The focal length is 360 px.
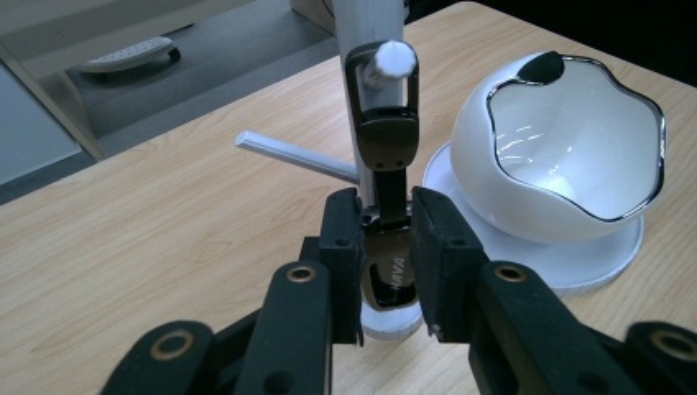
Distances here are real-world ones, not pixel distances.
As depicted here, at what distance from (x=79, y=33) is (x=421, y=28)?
3.658 ft

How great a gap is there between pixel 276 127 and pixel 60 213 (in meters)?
0.225

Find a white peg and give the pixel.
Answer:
[395,56]

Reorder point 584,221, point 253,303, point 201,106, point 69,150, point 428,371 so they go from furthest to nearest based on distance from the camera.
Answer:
1. point 201,106
2. point 69,150
3. point 253,303
4. point 428,371
5. point 584,221

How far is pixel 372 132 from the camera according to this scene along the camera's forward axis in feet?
0.295

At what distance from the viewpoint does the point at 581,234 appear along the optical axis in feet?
0.704

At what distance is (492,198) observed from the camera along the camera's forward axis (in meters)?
0.226

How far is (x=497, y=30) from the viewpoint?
48.4 centimetres

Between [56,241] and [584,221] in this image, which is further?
[56,241]

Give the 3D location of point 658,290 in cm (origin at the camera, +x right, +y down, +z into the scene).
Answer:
(21.7, 6.5, 24.8)

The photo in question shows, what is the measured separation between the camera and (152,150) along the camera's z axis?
0.386 metres

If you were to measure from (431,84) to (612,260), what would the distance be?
0.261 metres

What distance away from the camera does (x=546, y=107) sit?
0.910 ft

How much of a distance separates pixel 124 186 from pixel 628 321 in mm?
439

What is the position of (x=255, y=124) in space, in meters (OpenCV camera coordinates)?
(-0.104, -0.082, 0.400)

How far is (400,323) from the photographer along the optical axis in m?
0.235

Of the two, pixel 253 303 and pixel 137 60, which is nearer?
pixel 253 303

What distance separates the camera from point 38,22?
3.313 feet
